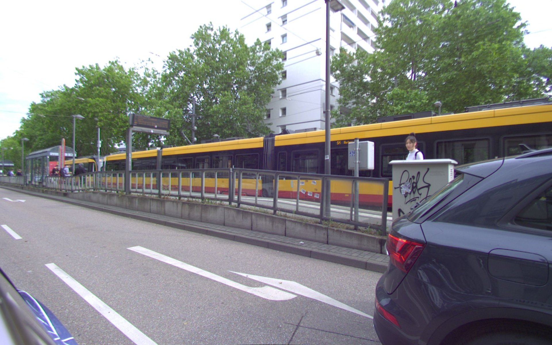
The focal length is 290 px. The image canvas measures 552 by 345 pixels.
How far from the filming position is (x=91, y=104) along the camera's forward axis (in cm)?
4146

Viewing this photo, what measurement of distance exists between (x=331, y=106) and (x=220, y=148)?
11.8m

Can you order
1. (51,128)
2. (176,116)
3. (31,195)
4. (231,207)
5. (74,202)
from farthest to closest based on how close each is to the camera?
(51,128) > (176,116) > (31,195) > (74,202) > (231,207)

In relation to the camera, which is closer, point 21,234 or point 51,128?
point 21,234

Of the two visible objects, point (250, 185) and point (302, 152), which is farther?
point (250, 185)

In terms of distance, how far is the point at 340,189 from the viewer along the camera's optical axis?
1157cm

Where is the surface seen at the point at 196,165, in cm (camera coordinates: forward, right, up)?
(1843, -484, 40)

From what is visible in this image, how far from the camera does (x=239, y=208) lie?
6.92 metres

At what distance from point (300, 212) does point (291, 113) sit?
125 feet

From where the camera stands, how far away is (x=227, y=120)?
3489 cm

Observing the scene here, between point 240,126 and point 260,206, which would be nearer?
point 260,206

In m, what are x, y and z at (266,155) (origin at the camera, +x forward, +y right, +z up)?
(14.51, -0.29, 0.77)

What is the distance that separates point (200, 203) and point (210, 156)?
9.97 metres

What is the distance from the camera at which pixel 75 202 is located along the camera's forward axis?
1423 centimetres

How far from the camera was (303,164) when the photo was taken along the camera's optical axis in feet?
51.0

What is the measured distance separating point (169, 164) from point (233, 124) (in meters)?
12.3

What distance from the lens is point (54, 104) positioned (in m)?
52.0

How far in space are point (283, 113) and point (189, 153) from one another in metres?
27.5

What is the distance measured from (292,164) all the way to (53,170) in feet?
60.7

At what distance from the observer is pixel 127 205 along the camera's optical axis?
11.1 metres

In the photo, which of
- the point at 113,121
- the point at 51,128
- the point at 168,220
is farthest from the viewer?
the point at 51,128

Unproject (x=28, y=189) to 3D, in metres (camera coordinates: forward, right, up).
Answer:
(23.93, -20.31, -1.45)

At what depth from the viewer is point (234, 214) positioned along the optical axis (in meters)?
6.95
